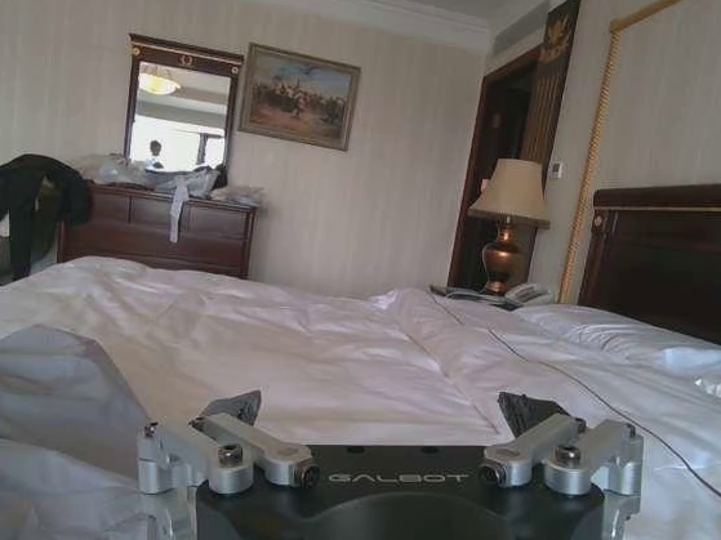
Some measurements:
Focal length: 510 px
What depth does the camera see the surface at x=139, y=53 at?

3.43 meters

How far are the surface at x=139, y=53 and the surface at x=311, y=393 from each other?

3.40 meters

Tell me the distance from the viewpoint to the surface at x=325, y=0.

3.67 meters

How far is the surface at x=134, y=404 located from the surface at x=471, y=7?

3.90 meters

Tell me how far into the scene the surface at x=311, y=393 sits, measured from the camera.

0.83 meters

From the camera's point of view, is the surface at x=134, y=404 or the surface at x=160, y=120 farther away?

The surface at x=160, y=120

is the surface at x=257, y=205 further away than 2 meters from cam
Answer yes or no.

Yes

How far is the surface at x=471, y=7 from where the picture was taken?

3.69 meters

